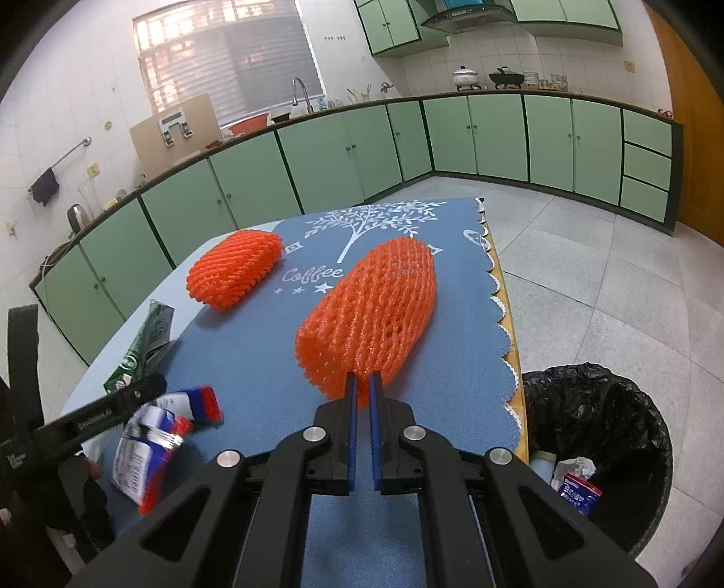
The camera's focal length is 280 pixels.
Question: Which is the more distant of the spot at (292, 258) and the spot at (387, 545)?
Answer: The spot at (292, 258).

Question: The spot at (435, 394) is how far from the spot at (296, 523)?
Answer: About 13 cm.

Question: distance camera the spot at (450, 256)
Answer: About 26 cm.

